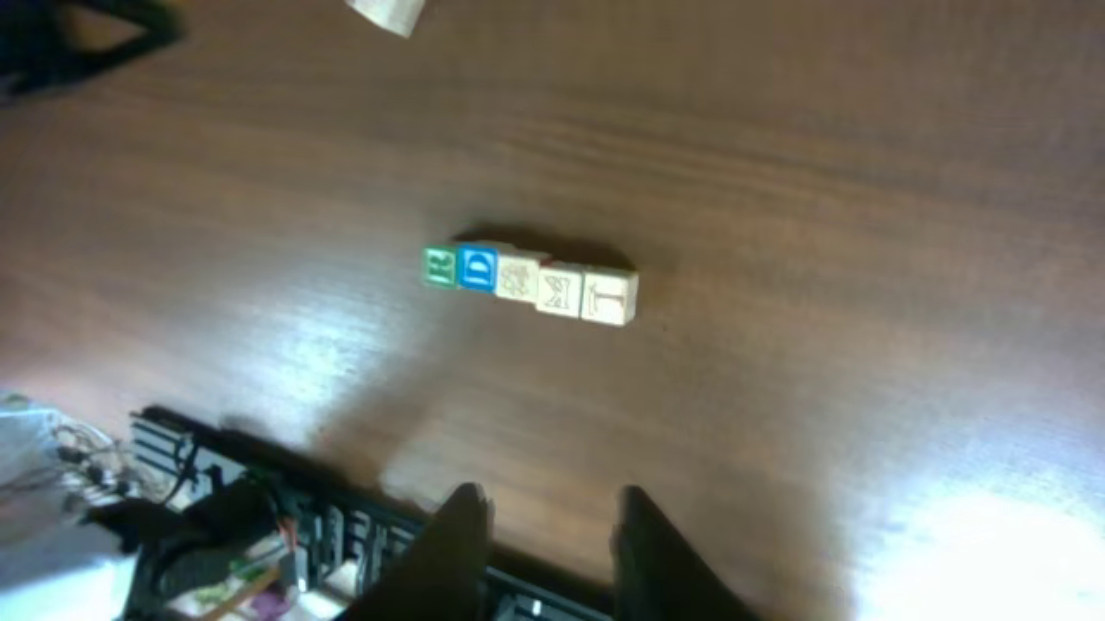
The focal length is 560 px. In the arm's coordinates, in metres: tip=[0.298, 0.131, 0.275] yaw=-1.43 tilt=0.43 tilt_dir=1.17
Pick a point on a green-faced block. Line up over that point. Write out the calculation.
Green-faced block: pixel (439, 256)
Where the gripper would land: (716, 277)
Offset right in the picture ~ -0.184 m
Offset up in the picture ~ 0.009 m
Picture right, in the arm's axes = (cos(yaw), sin(yaw)) = (cos(-1.43), sin(-1.43)) = (0.140, -0.990)
Picture up, in the arm's axes = (-sin(yaw), cos(yaw)) = (0.990, 0.140)
Move = offset right * picture right + offset up * picture up = -0.184 * (0.140, -0.990) + 0.009 * (0.990, 0.140) = (-0.017, 0.183) m
New position = tip + move = (0.298, 0.131) + (-0.017, 0.183) = (0.281, 0.314) m
Distance to move = sqrt((-0.017)**2 + 0.183**2) = 0.184 m
Lined up before moving (within 0.02 m)? 0.184 >= 0.02, so no
